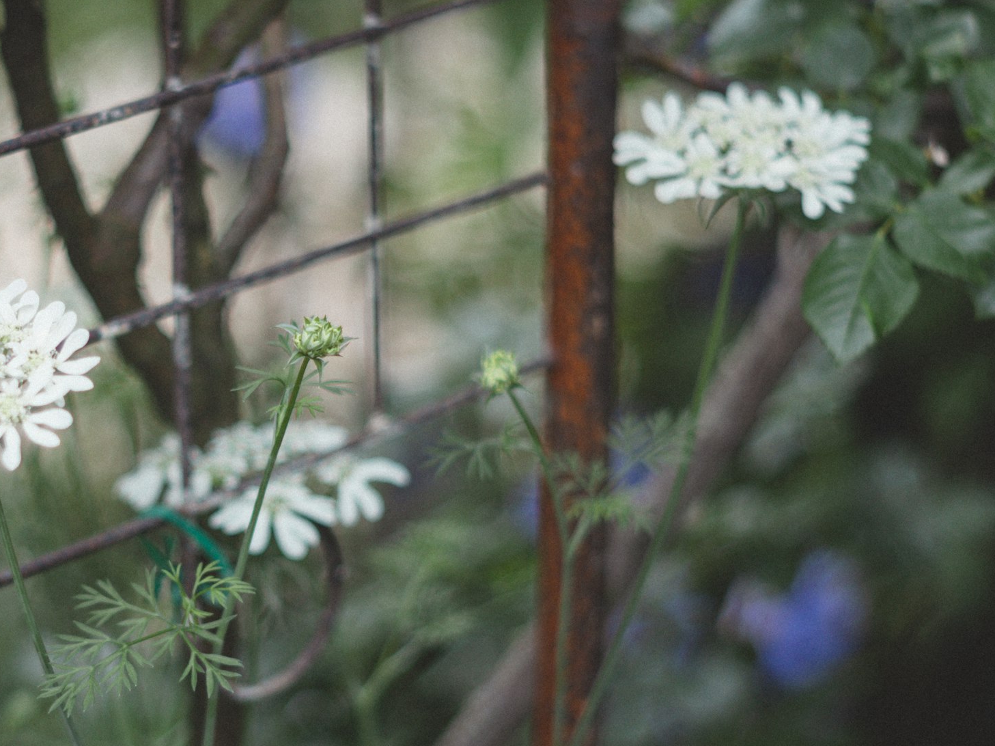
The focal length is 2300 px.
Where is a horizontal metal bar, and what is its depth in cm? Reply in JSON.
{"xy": [3, 149], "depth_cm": 57.5}
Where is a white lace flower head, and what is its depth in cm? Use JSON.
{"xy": [291, 492], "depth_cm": 66.5}
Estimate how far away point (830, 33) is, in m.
0.712
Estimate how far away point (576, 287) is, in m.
0.720
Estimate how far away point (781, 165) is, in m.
0.638
